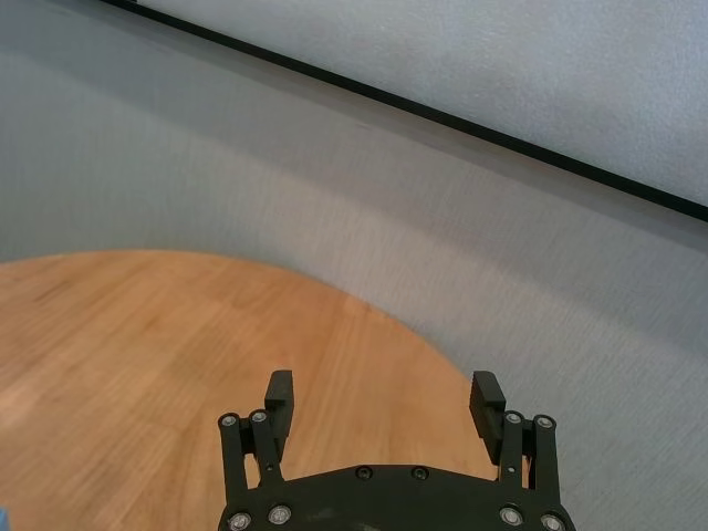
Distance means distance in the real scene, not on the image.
Straight-line distance, the point at 149,144 to the point at 122,132: 5.6 cm.
The point at 149,144 appears at a camera distance of 62.8 cm.
The point at 273,439 appears at a camera distance of 13.3 cm.
The actual distance between the point at 127,283 and the point at 509,426 is close to 43.9 cm.
